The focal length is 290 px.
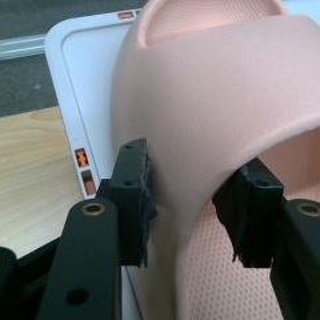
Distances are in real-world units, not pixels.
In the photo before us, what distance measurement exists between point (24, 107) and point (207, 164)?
1070 mm

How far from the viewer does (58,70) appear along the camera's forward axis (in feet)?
0.53

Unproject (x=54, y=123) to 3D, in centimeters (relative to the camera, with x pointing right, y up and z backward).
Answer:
(-12.2, 4.2, -32.9)

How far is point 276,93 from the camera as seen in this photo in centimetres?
9.2

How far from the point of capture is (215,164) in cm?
8.6

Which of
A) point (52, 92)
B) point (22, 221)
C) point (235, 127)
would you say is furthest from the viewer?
point (52, 92)

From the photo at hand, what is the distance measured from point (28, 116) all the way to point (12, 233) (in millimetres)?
131

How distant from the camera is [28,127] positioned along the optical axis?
1.059 ft

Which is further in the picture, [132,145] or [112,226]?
[132,145]

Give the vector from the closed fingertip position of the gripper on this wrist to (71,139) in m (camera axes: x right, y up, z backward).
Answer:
(-0.053, 0.013, -0.035)

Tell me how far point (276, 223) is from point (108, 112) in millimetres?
108

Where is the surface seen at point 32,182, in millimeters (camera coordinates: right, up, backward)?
(-135, -23, -303)

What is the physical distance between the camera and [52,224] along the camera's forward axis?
0.958ft

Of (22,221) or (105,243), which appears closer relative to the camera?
(105,243)

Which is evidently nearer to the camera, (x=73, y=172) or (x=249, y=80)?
(x=249, y=80)

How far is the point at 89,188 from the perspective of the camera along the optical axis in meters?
0.14

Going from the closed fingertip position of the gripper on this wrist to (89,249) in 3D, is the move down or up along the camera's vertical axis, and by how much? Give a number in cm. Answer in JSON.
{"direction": "down", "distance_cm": 1.7}

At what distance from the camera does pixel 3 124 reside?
0.32m

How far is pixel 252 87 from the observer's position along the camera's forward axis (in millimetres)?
97

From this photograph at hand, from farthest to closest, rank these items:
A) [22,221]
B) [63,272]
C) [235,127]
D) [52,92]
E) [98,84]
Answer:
[52,92] → [22,221] → [98,84] → [235,127] → [63,272]

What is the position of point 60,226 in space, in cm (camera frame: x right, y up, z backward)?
(-10.2, -6.7, -29.3)

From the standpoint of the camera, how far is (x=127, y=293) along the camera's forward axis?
11.8cm

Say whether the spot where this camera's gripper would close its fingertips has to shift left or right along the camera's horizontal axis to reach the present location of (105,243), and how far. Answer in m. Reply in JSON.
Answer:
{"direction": "left", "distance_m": 0.019}

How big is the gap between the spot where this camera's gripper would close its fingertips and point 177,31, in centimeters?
8.5

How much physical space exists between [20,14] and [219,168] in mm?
1350

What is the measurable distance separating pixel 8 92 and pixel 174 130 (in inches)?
43.36
